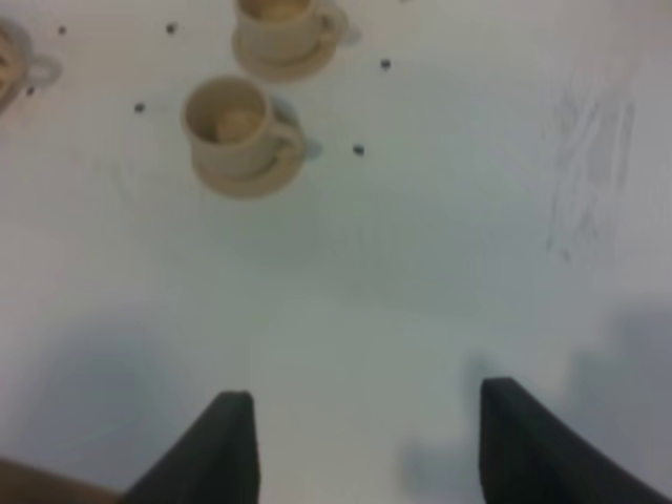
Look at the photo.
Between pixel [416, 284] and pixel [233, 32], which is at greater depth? Pixel [233, 32] lies farther out.
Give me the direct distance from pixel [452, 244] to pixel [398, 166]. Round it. Around 0.06 metres, point to point.
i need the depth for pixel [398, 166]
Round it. About 0.41 metres from the camera.
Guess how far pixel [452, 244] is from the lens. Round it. It's about 0.38 metres away.
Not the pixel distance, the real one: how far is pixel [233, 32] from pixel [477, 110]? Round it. 0.18 metres or so.
